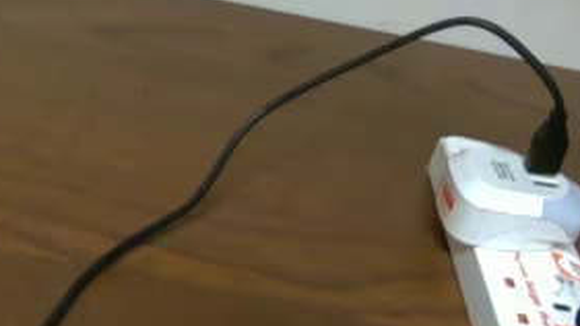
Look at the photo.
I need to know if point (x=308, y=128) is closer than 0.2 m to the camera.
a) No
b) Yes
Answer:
a
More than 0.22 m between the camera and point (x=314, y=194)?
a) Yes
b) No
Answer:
a
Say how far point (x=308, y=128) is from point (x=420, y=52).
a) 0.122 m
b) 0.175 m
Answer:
b
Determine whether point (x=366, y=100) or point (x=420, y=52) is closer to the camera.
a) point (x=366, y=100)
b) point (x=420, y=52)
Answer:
a
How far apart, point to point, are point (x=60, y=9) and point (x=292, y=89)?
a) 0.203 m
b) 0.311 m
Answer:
a
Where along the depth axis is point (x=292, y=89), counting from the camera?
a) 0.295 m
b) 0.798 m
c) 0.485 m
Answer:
c
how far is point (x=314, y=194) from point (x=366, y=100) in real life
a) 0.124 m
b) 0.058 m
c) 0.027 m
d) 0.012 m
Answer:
a
